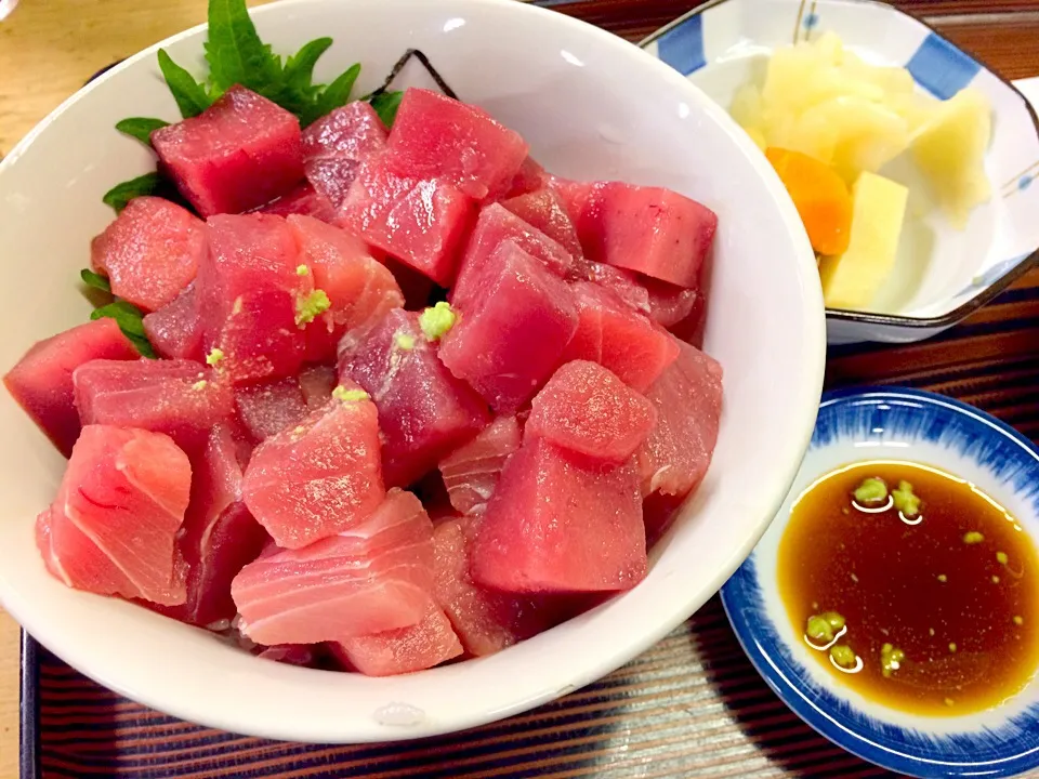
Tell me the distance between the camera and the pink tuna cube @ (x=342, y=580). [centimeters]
18.9 cm

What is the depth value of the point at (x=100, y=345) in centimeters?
22.1 cm

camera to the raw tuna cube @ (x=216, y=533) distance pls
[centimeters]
20.3 cm

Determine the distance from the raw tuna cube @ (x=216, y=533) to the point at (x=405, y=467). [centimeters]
3.5 cm

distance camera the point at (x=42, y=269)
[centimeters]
22.9 cm

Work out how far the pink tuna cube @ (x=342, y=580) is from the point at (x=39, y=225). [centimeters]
10.1 cm

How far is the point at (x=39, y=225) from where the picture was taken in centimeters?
22.9 cm

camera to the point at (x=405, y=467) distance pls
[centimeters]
20.9 cm

